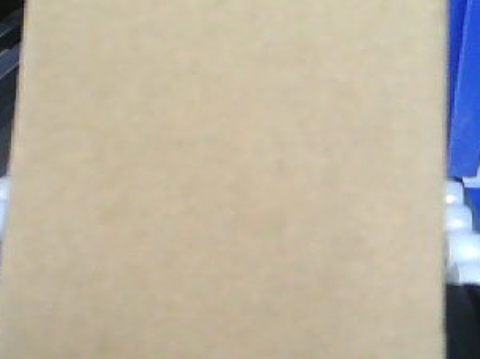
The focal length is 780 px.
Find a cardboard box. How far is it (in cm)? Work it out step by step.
Position in the image: (226, 167)
Endpoints: (14, 149), (444, 152)
Size in pixels = sqrt((444 - 14)^2 + (152 - 149)^2) = 430 px
True size ≈ 4.7 cm
Depth = focal length * true size / size in pixels = 780 * 4.7 / 430 = 8.5 cm
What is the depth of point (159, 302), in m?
0.085
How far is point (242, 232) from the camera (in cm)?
8.5
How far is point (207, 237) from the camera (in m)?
0.086
